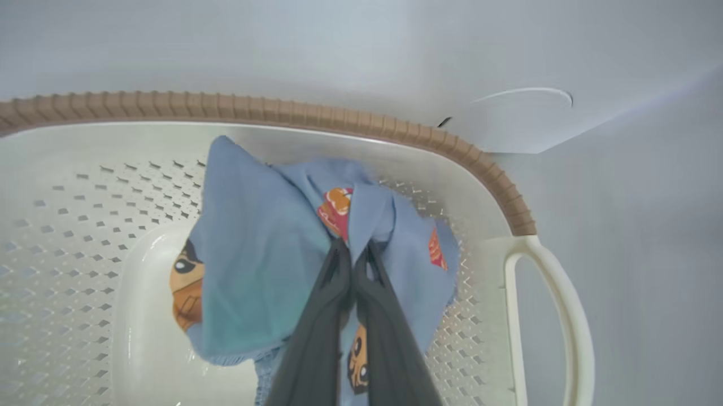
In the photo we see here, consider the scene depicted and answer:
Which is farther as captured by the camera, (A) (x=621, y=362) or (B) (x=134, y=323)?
(A) (x=621, y=362)

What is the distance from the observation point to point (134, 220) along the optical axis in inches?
7.47

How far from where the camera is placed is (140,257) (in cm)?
22.0

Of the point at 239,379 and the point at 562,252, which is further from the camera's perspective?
the point at 562,252

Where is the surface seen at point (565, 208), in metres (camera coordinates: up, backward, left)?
(-0.016, -0.332, -0.250)

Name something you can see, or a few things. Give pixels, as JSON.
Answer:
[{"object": "clothes", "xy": [260, 254]}]

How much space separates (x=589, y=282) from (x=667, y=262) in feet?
0.498

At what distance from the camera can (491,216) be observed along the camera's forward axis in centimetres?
15.1

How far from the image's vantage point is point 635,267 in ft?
1.097

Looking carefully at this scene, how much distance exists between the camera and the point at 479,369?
0.162m

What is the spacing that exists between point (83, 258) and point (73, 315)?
1.64 inches

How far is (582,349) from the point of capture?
11.4 cm

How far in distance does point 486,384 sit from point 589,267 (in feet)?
0.843

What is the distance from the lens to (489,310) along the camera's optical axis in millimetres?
158

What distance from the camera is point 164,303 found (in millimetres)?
226

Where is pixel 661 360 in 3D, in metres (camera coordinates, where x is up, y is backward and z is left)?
(-0.199, -0.307, -0.363)

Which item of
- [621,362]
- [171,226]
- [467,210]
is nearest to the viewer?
[467,210]

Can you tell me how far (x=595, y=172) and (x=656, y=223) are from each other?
11.9 cm
